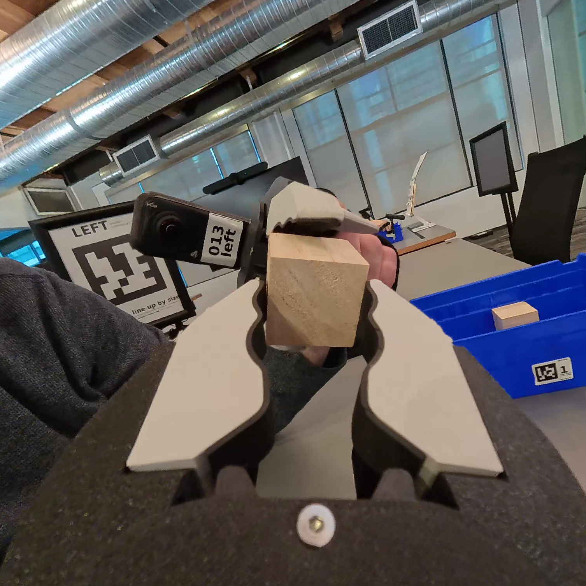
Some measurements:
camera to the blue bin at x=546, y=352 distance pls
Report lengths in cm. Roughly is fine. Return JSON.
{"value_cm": 34}
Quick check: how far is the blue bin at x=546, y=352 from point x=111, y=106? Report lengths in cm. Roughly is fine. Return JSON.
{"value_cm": 420}
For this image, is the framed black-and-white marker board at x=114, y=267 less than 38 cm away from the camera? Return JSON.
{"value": false}
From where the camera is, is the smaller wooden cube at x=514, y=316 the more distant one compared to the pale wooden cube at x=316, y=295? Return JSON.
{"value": true}
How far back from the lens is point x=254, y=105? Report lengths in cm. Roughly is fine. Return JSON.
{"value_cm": 444}
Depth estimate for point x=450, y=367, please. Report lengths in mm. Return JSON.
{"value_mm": 80}
